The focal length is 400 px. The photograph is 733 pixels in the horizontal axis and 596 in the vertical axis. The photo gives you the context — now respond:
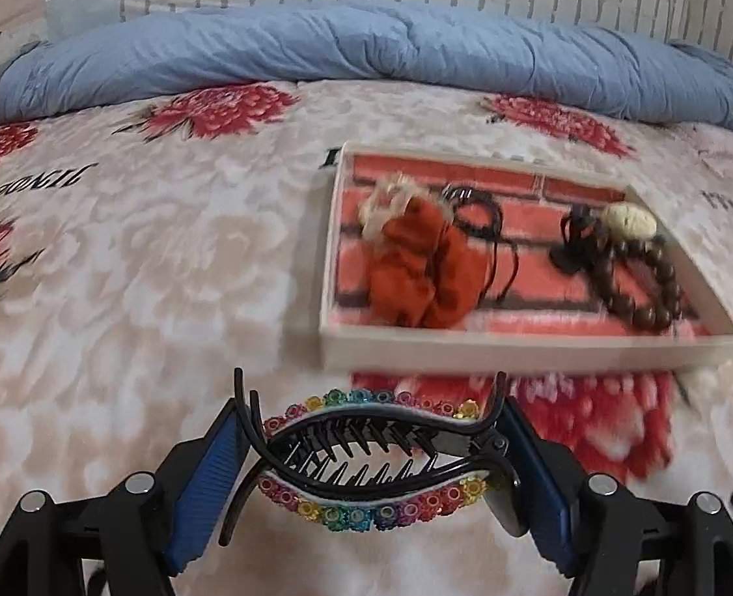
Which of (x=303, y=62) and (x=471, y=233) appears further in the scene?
(x=303, y=62)

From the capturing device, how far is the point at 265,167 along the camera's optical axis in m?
0.400

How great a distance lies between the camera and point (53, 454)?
16.2 centimetres

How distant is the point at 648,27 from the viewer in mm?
880

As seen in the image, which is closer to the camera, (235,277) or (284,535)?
(284,535)

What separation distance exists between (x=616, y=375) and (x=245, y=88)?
67.5 cm

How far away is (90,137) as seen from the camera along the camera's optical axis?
0.504m

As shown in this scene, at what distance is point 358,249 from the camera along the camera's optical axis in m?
0.301

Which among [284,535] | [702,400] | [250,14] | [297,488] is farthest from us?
[250,14]

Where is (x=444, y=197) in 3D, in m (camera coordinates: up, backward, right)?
(0.090, -0.348, 0.070)

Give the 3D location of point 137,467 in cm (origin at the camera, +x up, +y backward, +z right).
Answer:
(-8.7, -16.9, -11.8)

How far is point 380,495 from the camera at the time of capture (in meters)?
0.086

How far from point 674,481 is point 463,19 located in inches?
34.36

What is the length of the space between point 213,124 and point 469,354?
48.0 centimetres

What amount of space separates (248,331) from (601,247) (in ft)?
0.896

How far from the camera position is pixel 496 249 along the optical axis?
1.014 ft

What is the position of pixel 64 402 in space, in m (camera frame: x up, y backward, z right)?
(-0.063, -0.187, -0.183)

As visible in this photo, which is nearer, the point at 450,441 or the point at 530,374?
the point at 450,441

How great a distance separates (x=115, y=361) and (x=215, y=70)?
0.627 metres

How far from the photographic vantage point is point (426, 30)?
0.648m

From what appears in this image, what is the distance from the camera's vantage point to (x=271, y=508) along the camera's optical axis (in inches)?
6.52

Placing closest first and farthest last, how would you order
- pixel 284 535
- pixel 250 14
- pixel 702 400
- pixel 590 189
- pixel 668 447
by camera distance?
1. pixel 284 535
2. pixel 668 447
3. pixel 702 400
4. pixel 590 189
5. pixel 250 14

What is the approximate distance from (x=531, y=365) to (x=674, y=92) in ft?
2.901
